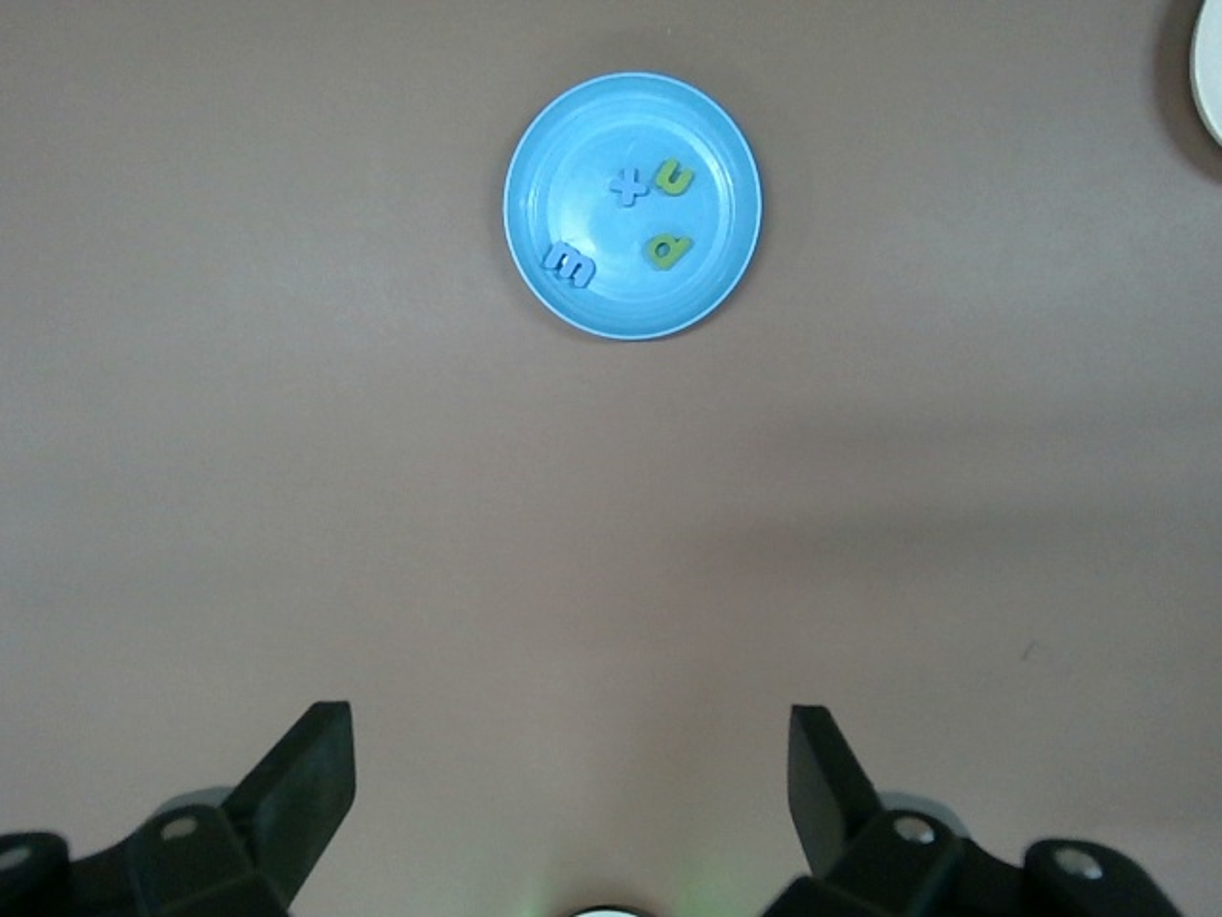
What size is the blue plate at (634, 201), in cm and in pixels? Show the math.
Real size ≈ 19.8 cm
Edge pixels: (540, 298), (725, 112)
Size in pixels = √((725 - 540)² + (298 - 112)²) = 262 px
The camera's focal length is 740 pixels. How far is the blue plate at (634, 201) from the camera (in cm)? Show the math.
Depth = focal length × real size / size in pixels = 740 × 19.8 / 262 = 55.9 cm
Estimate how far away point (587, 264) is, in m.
0.596
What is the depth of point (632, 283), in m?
0.599
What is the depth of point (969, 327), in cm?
60.2
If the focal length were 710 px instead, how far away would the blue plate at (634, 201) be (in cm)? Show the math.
Depth = focal length × real size / size in pixels = 710 × 19.8 / 262 = 53.7 cm
